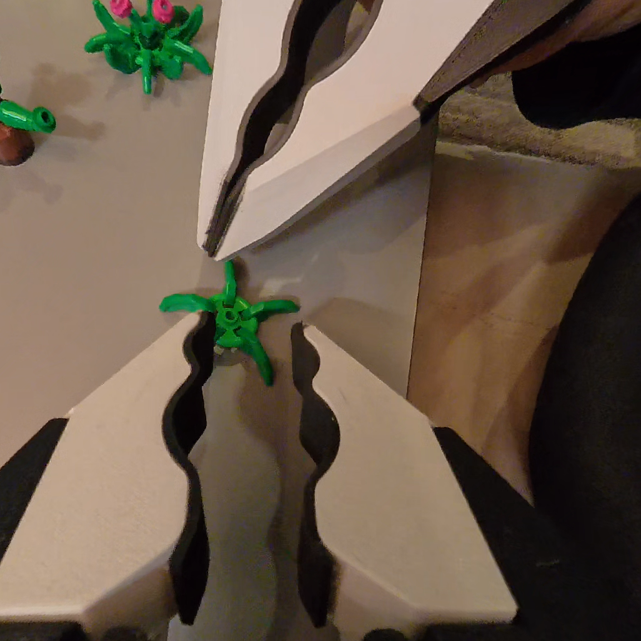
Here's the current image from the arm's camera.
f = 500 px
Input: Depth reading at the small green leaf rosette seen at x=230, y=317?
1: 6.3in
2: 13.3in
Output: 1
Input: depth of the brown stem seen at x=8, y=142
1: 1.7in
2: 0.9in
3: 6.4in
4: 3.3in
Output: 3
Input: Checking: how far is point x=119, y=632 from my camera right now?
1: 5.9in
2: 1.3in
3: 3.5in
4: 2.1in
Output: 4
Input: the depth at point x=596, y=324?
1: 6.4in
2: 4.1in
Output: 1
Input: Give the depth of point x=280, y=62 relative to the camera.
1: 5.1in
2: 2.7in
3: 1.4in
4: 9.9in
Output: 1
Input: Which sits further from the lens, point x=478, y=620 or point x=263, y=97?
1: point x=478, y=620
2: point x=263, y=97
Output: 2
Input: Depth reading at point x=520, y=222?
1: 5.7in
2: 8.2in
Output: 2
